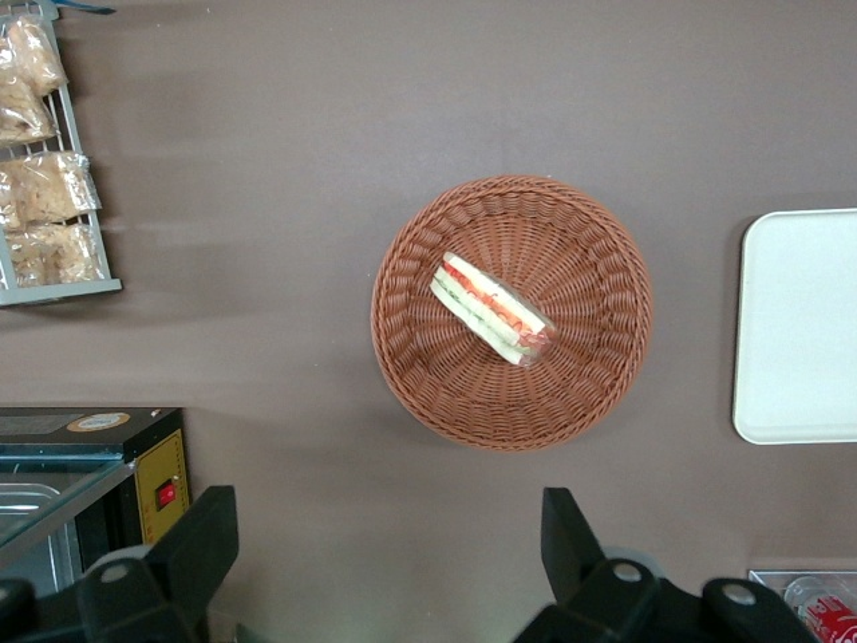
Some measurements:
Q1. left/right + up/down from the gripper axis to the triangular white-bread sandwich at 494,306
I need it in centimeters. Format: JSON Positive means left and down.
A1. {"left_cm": -7.4, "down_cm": -1.8}

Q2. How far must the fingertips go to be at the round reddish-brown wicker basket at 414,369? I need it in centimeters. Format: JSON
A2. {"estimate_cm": 42.4}

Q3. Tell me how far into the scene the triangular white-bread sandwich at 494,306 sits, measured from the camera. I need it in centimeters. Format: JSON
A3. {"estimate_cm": 49.6}

